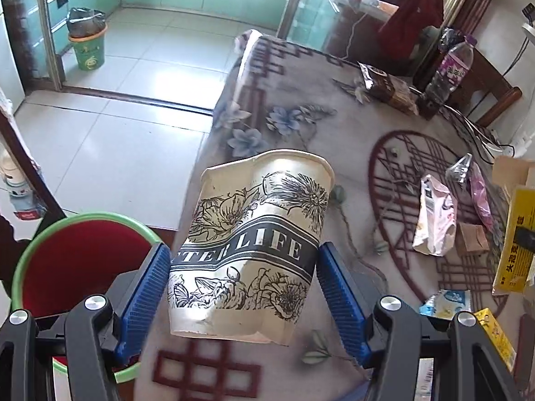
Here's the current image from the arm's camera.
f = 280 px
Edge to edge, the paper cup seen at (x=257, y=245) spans 5.6 cm.
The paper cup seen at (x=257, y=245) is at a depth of 10.0 cm.
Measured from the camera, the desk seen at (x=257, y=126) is 42.5 cm away.
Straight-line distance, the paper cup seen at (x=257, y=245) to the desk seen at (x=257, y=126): 34.2 cm.
